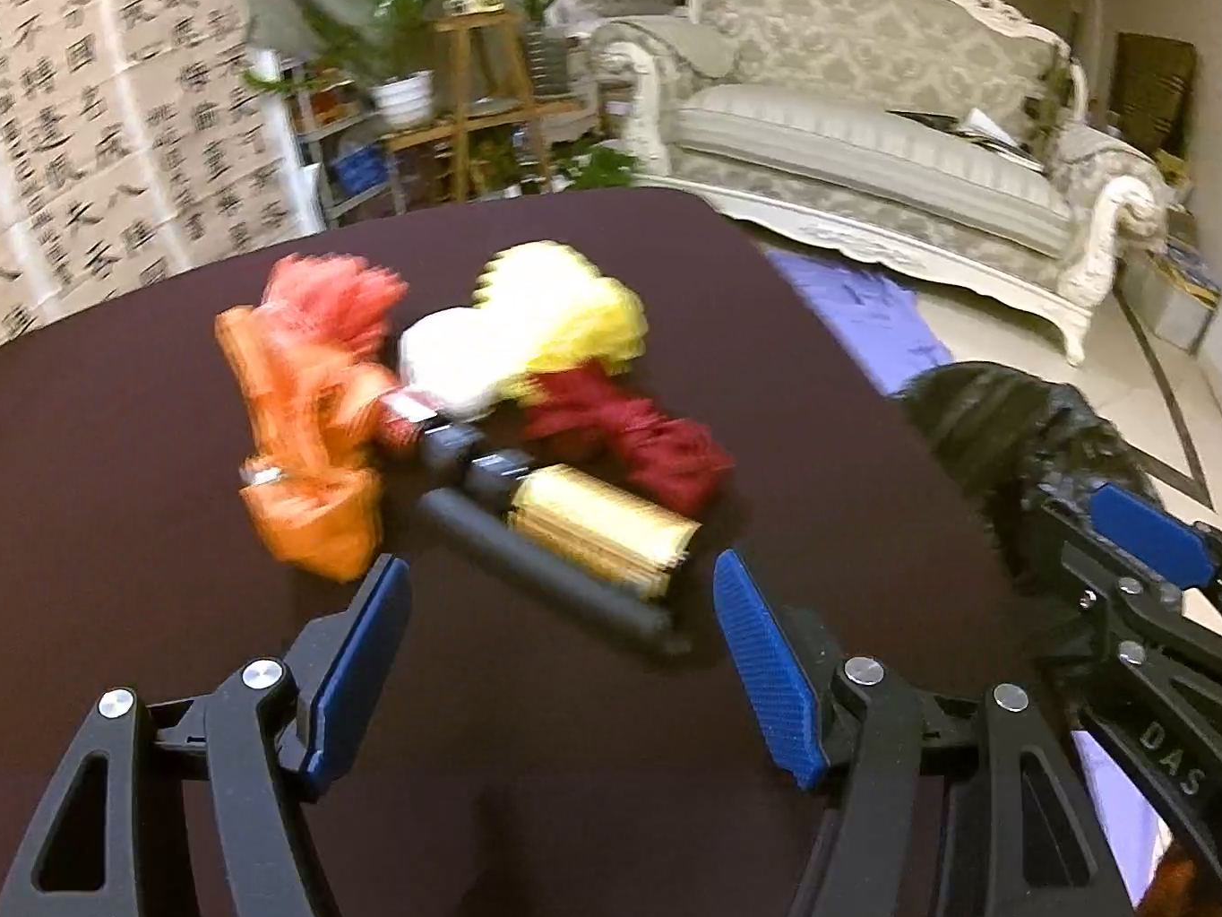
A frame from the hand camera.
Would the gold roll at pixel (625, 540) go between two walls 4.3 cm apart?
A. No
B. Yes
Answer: B. Yes
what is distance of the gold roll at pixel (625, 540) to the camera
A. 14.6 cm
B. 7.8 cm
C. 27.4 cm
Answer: A. 14.6 cm
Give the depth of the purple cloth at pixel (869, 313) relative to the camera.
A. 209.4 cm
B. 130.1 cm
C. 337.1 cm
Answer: B. 130.1 cm
